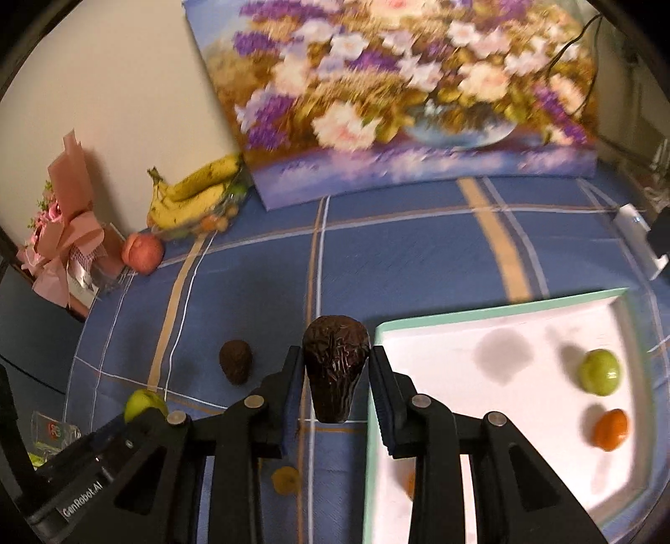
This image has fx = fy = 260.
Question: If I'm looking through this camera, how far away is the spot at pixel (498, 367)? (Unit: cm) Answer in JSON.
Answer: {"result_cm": 17.9}

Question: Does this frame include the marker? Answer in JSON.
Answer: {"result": false}

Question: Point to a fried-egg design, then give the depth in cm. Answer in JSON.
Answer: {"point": null, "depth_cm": null}

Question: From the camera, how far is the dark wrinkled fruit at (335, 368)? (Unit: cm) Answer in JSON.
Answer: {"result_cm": 10.9}

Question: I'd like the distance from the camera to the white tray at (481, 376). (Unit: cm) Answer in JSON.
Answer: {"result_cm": 18.0}

